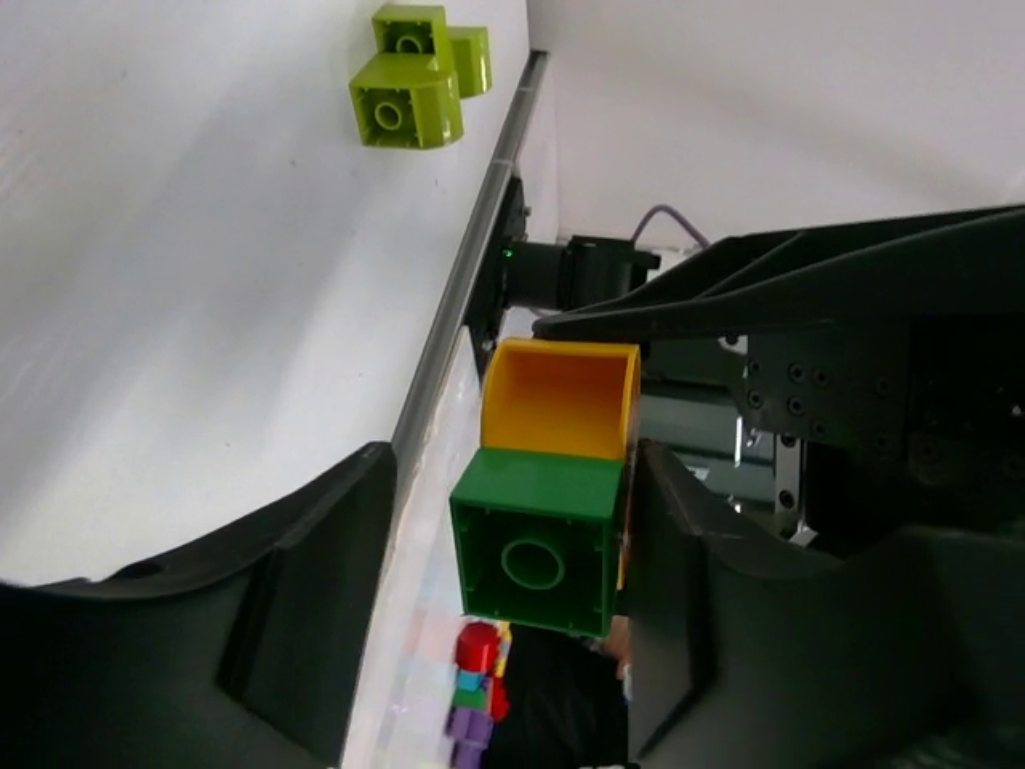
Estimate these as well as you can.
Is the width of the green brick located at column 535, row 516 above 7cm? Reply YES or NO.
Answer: NO
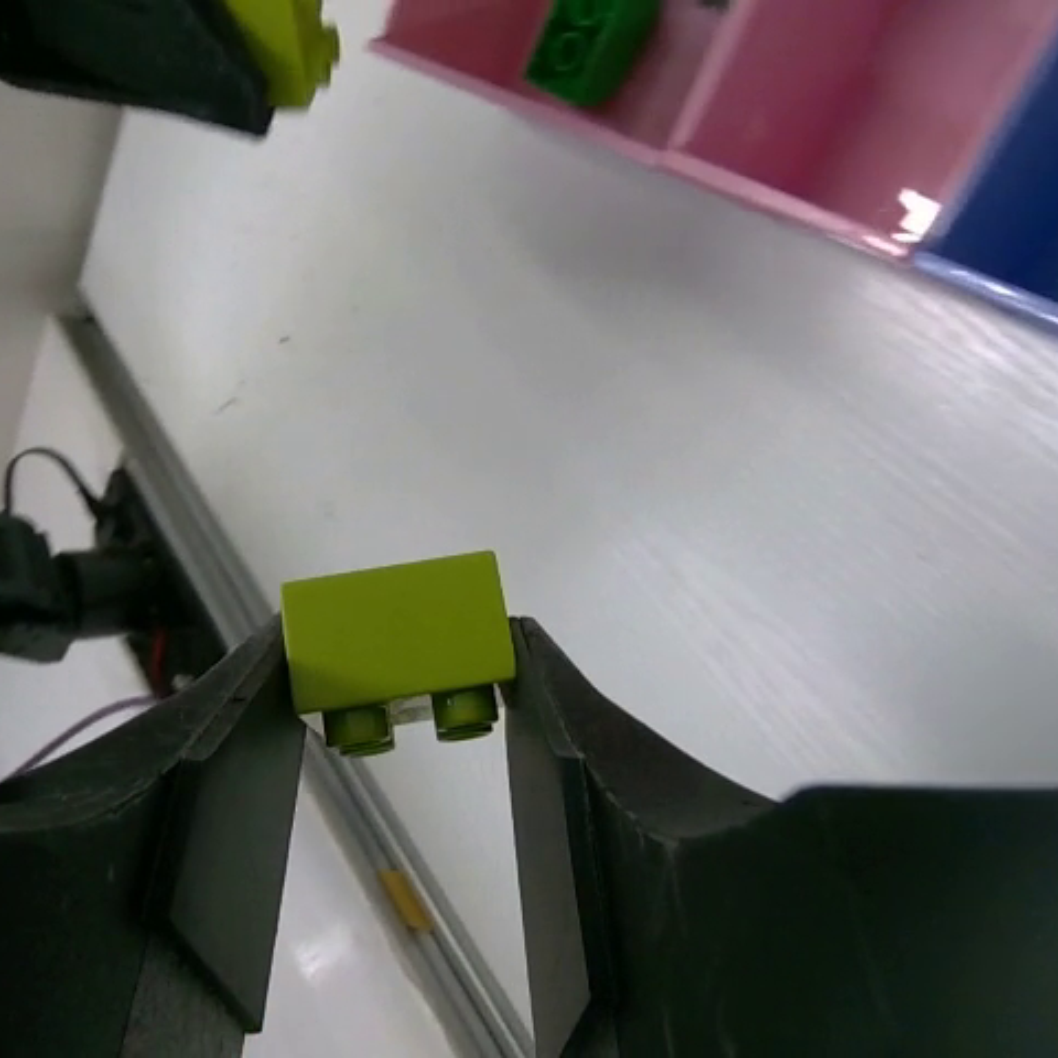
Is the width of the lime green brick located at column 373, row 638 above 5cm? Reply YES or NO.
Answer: NO
